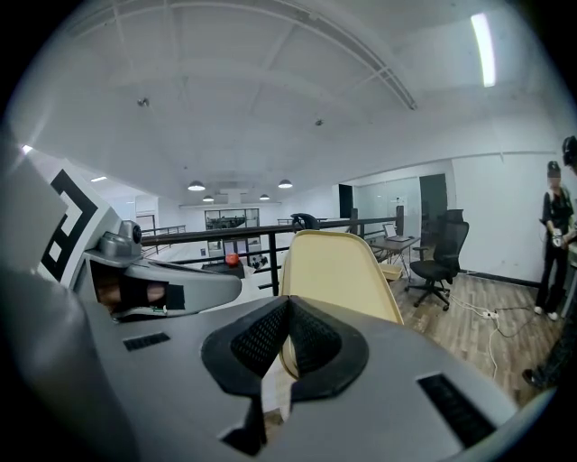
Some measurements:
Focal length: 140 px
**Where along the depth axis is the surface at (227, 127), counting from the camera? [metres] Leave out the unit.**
2.909

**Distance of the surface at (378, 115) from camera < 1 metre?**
No

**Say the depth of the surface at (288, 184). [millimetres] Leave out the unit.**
5018

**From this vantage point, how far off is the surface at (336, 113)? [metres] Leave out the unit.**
2.576

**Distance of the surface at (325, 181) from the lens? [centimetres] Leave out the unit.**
455.8

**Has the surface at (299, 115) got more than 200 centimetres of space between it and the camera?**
Yes

